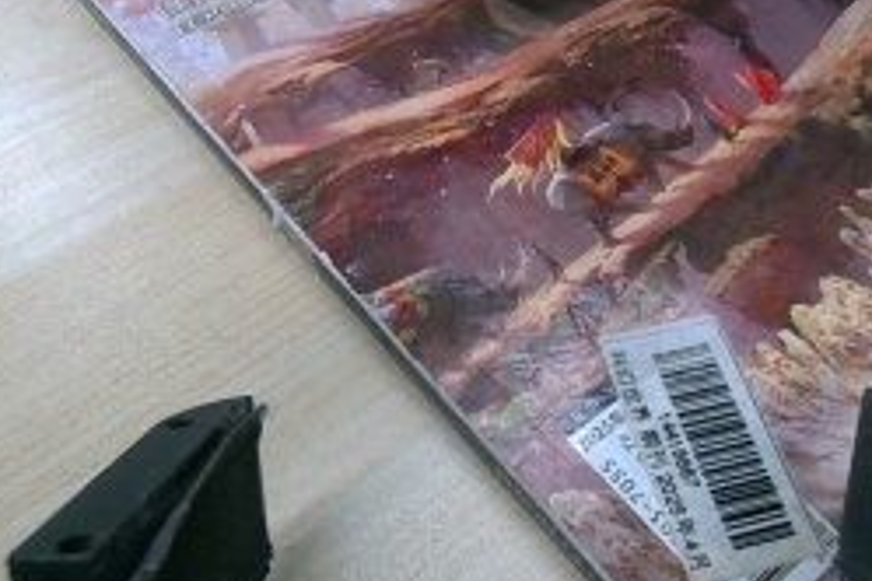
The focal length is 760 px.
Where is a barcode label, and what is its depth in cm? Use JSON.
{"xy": [716, 442], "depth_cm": 10.8}
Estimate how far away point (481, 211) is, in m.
0.13
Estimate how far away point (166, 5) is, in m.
0.16
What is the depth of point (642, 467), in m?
0.11
